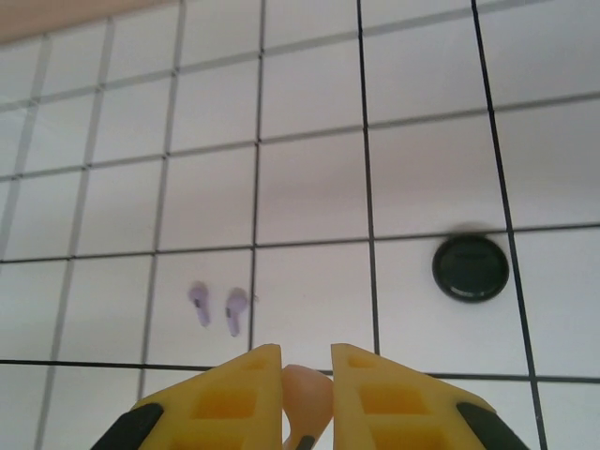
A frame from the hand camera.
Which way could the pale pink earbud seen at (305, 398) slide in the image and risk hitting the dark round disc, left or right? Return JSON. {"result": "right"}
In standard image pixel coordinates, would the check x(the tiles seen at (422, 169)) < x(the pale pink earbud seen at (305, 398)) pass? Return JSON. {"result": "no"}
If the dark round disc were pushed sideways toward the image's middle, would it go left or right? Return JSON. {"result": "left"}
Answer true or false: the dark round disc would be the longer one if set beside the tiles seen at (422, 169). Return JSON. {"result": "false"}
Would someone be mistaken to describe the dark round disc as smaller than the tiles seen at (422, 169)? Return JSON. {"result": "no"}
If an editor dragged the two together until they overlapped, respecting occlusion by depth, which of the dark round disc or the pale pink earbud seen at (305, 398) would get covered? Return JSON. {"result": "the dark round disc"}
